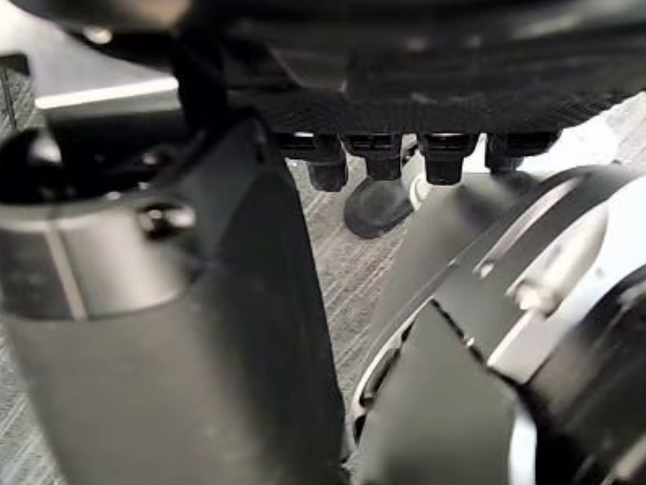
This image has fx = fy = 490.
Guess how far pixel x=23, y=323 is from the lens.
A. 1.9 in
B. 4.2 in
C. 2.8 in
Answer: A.
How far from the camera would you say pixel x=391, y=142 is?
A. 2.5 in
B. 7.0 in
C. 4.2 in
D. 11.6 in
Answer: C.
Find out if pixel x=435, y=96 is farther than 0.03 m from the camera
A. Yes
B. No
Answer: A.
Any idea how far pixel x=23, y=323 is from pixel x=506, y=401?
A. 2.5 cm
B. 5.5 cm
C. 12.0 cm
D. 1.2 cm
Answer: B.
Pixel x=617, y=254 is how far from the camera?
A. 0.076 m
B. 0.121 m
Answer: A.
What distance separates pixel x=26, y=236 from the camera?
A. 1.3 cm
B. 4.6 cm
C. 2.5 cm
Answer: B.
